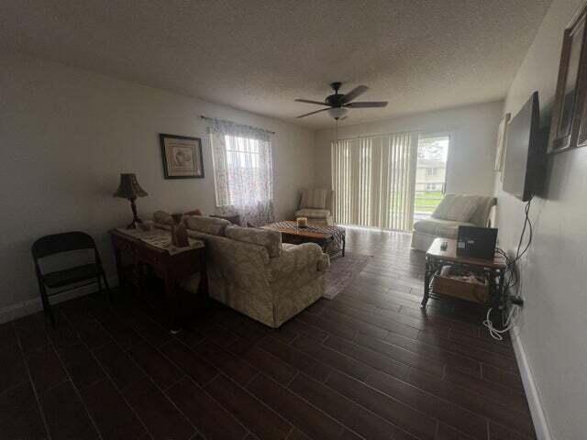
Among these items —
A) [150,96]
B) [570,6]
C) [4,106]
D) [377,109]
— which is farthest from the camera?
[377,109]

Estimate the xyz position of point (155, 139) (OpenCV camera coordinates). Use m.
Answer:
(-1.87, -1.08, 3.21)

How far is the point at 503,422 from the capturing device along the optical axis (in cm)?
129

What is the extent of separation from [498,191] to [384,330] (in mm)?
3335

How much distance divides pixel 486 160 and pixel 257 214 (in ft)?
14.4

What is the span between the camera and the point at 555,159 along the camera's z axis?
1.37 m

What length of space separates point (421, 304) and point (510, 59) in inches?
110

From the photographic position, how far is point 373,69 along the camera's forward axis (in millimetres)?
2709

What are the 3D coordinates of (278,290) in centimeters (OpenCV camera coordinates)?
(-13, 60, 204)

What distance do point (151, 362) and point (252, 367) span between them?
0.75 meters

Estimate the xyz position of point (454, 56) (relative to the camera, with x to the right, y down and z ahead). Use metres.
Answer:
(1.67, -1.70, 2.46)

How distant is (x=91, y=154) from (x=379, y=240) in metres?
4.67

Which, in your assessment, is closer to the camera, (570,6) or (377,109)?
(570,6)

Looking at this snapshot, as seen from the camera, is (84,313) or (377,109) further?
(377,109)

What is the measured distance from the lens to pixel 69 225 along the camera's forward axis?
260 centimetres

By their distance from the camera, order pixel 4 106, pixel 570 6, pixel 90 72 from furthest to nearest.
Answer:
pixel 90 72
pixel 4 106
pixel 570 6

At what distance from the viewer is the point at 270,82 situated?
3033 millimetres

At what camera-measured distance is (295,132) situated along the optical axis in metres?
5.64

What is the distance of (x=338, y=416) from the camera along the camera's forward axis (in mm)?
1340

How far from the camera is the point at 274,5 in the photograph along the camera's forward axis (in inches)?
66.6

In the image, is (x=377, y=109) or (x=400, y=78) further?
(x=377, y=109)

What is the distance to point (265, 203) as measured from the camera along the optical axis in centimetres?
493

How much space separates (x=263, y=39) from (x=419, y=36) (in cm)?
137
